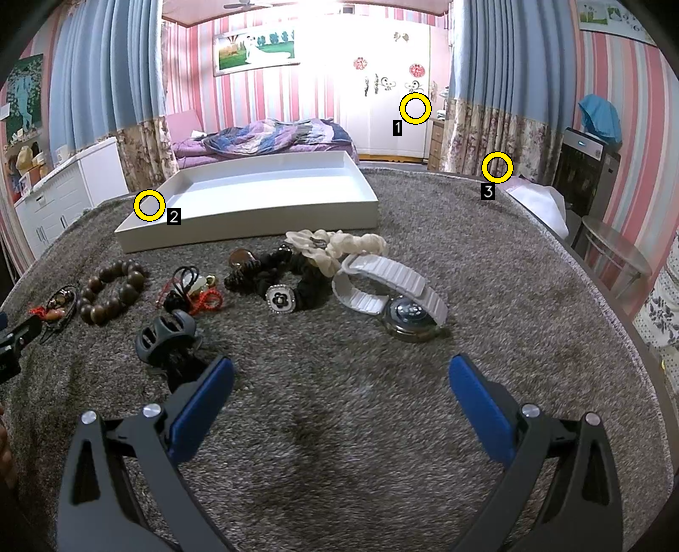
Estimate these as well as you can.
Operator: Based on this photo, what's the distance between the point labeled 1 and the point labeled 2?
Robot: ~3640 millimeters
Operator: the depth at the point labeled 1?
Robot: ~2906 millimeters
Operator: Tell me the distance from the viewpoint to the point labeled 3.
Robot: ~1388 millimeters
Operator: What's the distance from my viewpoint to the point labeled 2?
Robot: ~314 millimeters
